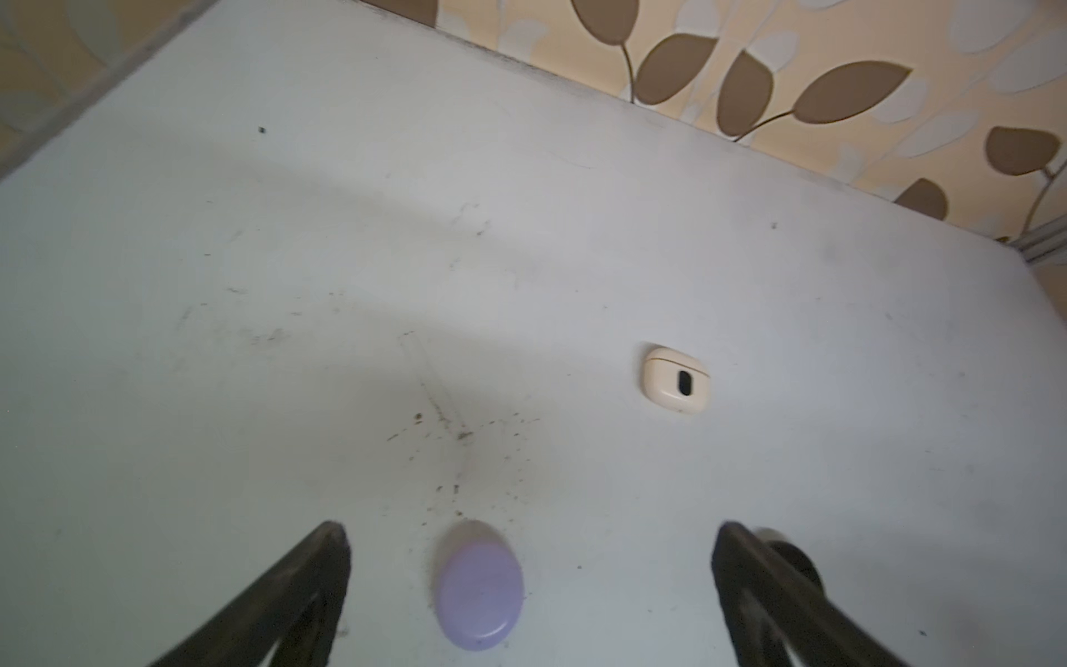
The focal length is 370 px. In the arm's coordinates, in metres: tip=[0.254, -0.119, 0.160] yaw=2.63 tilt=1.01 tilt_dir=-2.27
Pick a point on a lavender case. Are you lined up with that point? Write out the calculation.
Lavender case: pixel (479, 586)
Going straight down, the gripper lands at: (462, 556)
Error right in the image ~ 0.010 m
Error up in the image ~ -0.014 m
Image right, in the arm's axes = (cos(yaw), sin(yaw)) = (cos(2.63), sin(2.63)) = (-0.872, 0.490)
Image up, in the arm's axes = (-sin(yaw), cos(yaw)) = (-0.490, -0.872)
Move = error right * image right + error up * image up = 0.010 * (-0.872, 0.490) + (-0.014) * (-0.490, -0.872) = (-0.002, 0.017) m
Target = tip + move = (0.254, -0.119) + (-0.002, 0.017) = (0.252, -0.102) m
Length of the move = sqrt((-0.002)**2 + 0.017**2) = 0.017 m
Lined up (within 0.02 m)? 0.017 < 0.02, so yes
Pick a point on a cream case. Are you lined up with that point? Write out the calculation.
Cream case: pixel (676, 378)
Going straight down, the gripper lands at: (462, 556)
Error right in the image ~ 0.152 m
Error up in the image ~ 0.109 m
Image right, in the arm's axes = (cos(yaw), sin(yaw)) = (cos(2.63), sin(2.63)) = (-0.872, 0.490)
Image up, in the arm's axes = (-sin(yaw), cos(yaw)) = (-0.490, -0.872)
Move = error right * image right + error up * image up = 0.152 * (-0.872, 0.490) + 0.109 * (-0.490, -0.872) = (-0.186, -0.021) m
Target = tip + move = (0.254, -0.119) + (-0.186, -0.021) = (0.068, -0.140) m
Length of the move = sqrt((-0.186)**2 + (-0.021)**2) = 0.187 m
Lined up (within 0.02 m)? 0.187 >= 0.02, so no
